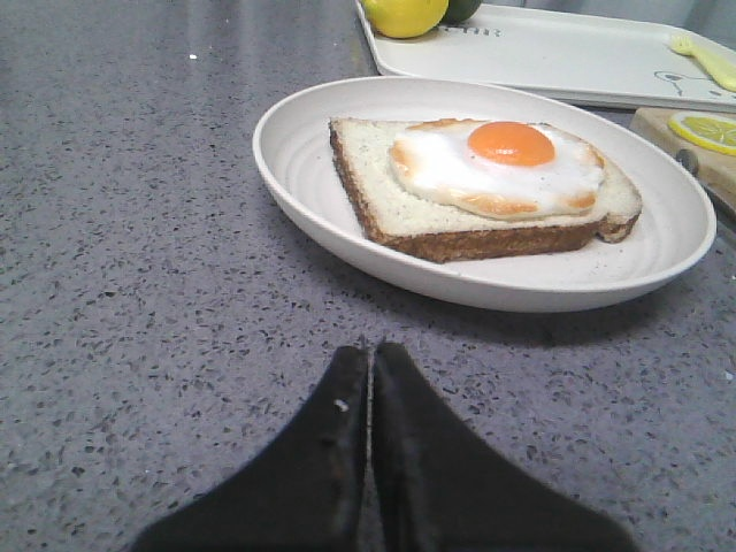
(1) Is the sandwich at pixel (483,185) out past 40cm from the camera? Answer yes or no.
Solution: no
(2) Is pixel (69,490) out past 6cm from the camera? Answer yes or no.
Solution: yes
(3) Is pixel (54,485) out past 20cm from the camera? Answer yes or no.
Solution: no
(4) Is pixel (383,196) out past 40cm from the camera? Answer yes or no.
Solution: no
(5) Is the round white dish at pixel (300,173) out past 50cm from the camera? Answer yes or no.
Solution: no
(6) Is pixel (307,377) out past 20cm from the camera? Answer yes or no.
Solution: no
